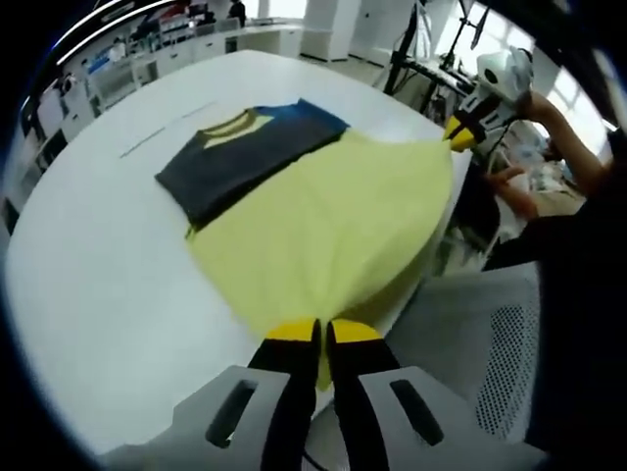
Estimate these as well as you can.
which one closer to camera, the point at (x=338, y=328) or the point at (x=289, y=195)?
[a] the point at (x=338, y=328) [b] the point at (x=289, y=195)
[a] the point at (x=338, y=328)
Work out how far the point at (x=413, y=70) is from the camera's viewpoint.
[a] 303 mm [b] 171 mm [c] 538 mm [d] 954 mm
[c] 538 mm
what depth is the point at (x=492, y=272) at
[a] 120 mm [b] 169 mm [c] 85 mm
[b] 169 mm
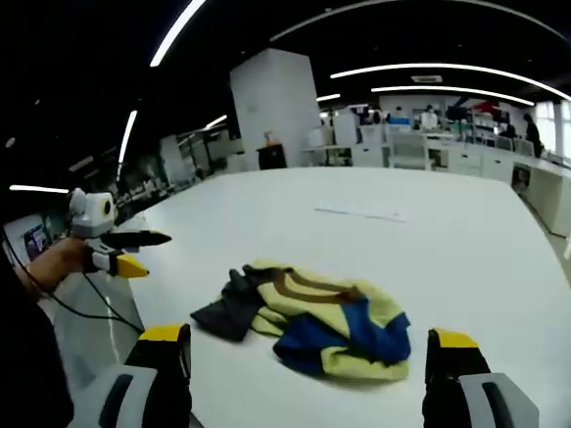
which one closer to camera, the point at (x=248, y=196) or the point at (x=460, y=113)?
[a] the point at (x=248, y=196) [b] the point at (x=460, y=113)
[a] the point at (x=248, y=196)
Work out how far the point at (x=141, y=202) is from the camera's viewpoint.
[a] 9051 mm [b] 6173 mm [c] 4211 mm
[c] 4211 mm
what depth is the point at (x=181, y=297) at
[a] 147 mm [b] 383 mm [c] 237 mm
[b] 383 mm
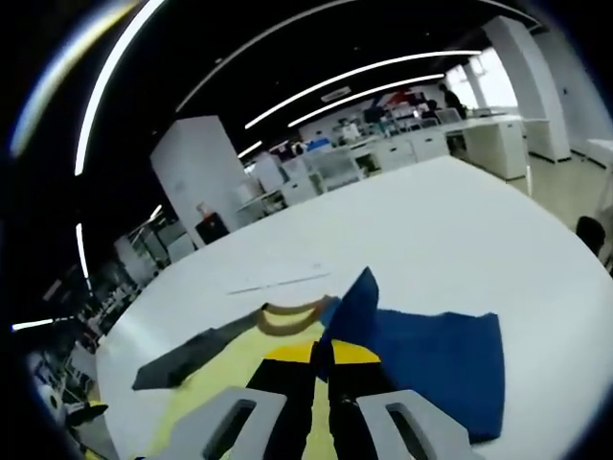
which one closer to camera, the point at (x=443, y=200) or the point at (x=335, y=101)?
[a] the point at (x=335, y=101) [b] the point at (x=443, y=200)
[b] the point at (x=443, y=200)
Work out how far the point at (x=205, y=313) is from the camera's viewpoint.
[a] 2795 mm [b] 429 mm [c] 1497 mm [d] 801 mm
[b] 429 mm
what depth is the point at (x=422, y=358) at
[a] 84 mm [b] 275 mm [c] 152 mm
[c] 152 mm
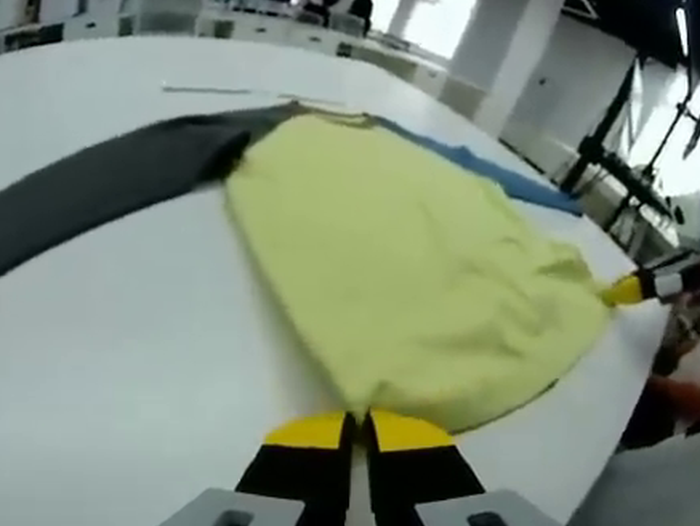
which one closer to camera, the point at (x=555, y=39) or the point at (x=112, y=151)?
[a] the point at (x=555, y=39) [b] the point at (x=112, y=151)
[b] the point at (x=112, y=151)
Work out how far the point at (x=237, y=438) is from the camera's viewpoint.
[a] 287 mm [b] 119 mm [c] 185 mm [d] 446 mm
[b] 119 mm
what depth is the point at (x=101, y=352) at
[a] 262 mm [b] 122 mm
[b] 122 mm
